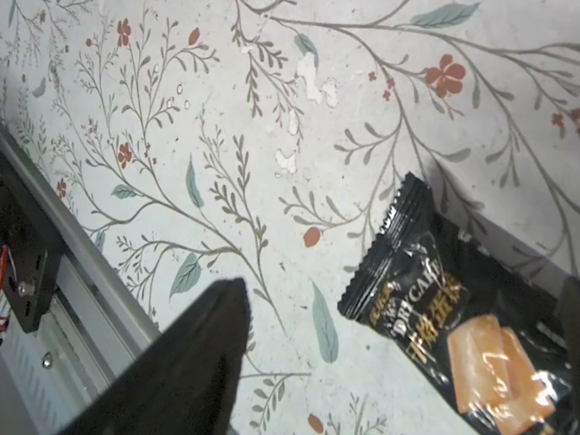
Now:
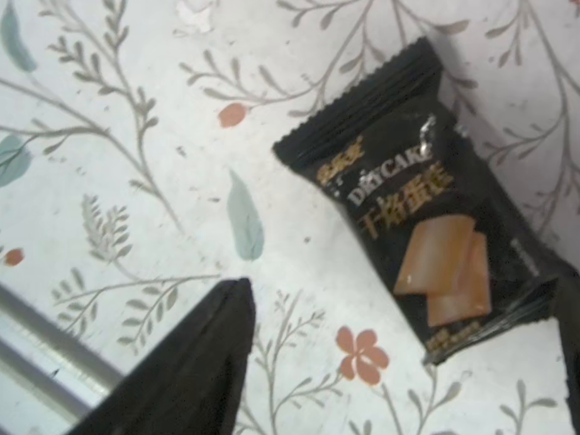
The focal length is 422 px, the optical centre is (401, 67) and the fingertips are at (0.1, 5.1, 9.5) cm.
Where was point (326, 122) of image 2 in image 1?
[371, 260]
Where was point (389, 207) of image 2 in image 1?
[423, 328]
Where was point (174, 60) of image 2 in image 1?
[275, 195]
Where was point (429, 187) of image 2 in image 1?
[449, 298]
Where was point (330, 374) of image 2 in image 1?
out of view
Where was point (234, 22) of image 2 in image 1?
[309, 164]
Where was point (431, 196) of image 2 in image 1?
[452, 306]
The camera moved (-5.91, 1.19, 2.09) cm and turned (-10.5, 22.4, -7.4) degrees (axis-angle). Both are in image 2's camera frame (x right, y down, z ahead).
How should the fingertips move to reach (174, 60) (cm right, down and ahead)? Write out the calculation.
Match in image 1: (275, 195)
Lens distortion: small
Corrected for the turn = (275, 195) rotated by (10.5, -22.4, 7.4) degrees = (54, 101)
Shift in x = 54 - 174 = -120 px
Pixels from centre = 54 - 401 = -347 px
Depth = (focal length * move right - pixels from centre * move ahead) / shift = (422 * (-5.91) - (-347) * 2.09) / (-120) = (-2494.02 - (-725.23)) / (-120) = -1768.79 / (-120) = 14.7 cm
Right of the camera = (x - centre x) * depth / focal length = (174 - 401) * 14.7 / 422 = -7.9 cm
Down from the camera = (y - centre y) * depth / focal length = (60 - 67) * 14.7 / 422 = -0.2 cm
From the fingertips = (right, down, depth) - fingertips = (-7.9, -0.2, 14.7) - (0.1, 5.1, 9.5) = (-8.0, -5.3, 5.2) cm
Between the fingers? no
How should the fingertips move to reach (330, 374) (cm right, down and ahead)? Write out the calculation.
Match in image 1: out of view, so can't triangulate
Estimated depth: about 14.3 cm
Right of the camera: about -2.4 cm
Down from the camera: about 9.7 cm
From the fingertips = (right, down, depth) - fingertips = (-2.4, 9.7, 14.3) - (0.1, 5.1, 9.5) = (-2.5, 4.6, 4.8) cm
Between the fingers? no
